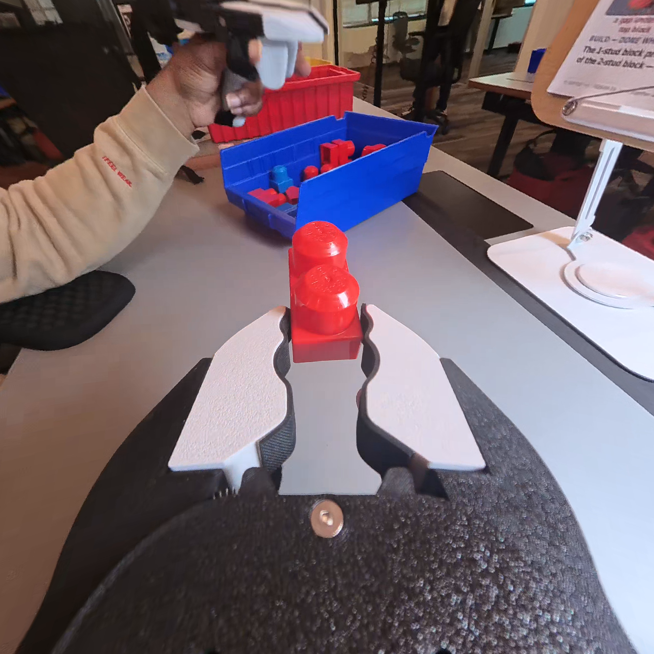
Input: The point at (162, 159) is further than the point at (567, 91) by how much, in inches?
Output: 2.6 inches farther.
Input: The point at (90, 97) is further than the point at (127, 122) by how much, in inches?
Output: 26.3 inches farther.
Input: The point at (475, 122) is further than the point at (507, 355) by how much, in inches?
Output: 120.3 inches farther.
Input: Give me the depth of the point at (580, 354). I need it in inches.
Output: It's about 10.2 inches away.
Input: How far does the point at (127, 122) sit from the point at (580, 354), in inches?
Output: It comes to 20.5 inches.
